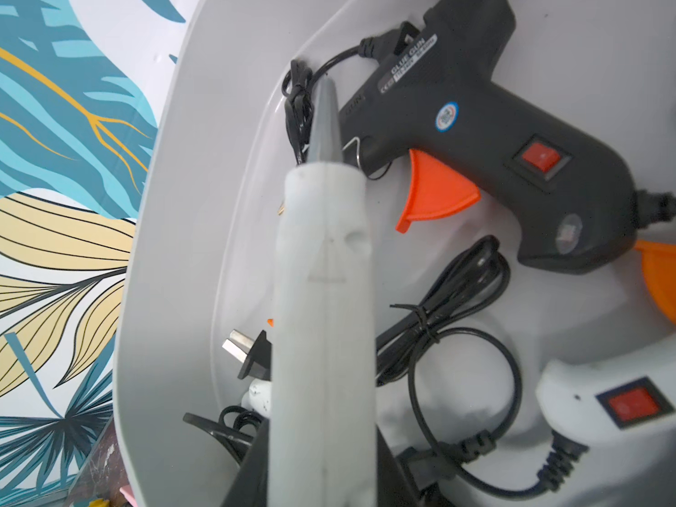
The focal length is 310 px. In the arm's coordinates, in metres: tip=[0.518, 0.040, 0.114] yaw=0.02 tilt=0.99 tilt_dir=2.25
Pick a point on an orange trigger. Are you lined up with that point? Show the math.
Orange trigger: at (443, 192)
Spot straight below the gripper: (437, 401)
Error right in the picture ≈ 0.023 m
Error up in the picture ≈ 0.094 m
Picture right, in the arm's axes = (cos(yaw), sin(yaw)) = (cos(0.02), sin(0.02)) = (1.000, 0.020)
Picture up, in the arm's axes = (-sin(yaw), cos(yaw)) = (-0.020, 1.000)
Move = error right · picture right + error up · picture up = 0.023 · (1.000, 0.020) + 0.094 · (-0.020, 1.000) = (0.021, 0.094) m
Target = tip + move = (0.518, 0.040) + (0.021, 0.094) = (0.539, 0.134) m
Distance to move = √(0.021² + 0.094²) = 0.096 m
Lined up (within 0.02 m)? 0.096 ≥ 0.02, so no
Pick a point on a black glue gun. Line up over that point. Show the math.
Black glue gun: at (431, 108)
Spot straight below the gripper: (437, 401)
Error right in the picture ≈ 0.026 m
Error up in the picture ≈ 0.128 m
Picture right, in the arm's axes = (cos(yaw), sin(yaw)) = (cos(0.02), sin(0.02)) = (1.000, 0.020)
Picture up, in the arm's axes = (-sin(yaw), cos(yaw)) = (-0.020, 1.000)
Move = error right · picture right + error up · picture up = 0.026 · (1.000, 0.020) + 0.128 · (-0.020, 1.000) = (0.023, 0.129) m
Target = tip + move = (0.518, 0.040) + (0.023, 0.129) = (0.541, 0.169) m
Distance to move = √(0.023² + 0.129²) = 0.131 m
Lined up before the move (within 0.02 m)? 0.131 ≥ 0.02, so no
